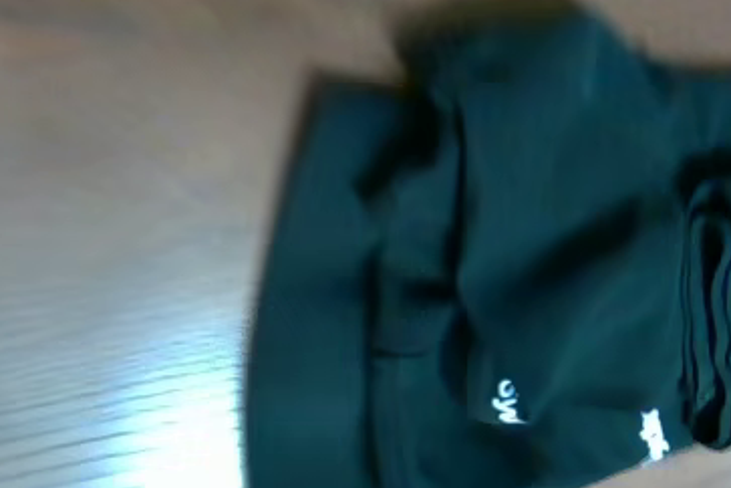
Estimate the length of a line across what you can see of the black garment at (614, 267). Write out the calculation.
True size ~ 18.7 cm
Edge pixels: (614, 37), (614, 472)
Size in pixels = 472 - 37 = 435 px
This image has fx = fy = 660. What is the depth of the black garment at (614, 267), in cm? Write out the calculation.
Distance from the camera = focal length * true size / size in pixels = 660 * 18.7 / 435 = 28.4 cm
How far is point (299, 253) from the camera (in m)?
0.257
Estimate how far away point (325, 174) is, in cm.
25.3
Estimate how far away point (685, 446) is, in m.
0.315
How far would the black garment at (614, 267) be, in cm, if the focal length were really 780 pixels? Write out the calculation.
Distance from the camera = focal length * true size / size in pixels = 780 * 18.7 / 435 = 33.5 cm
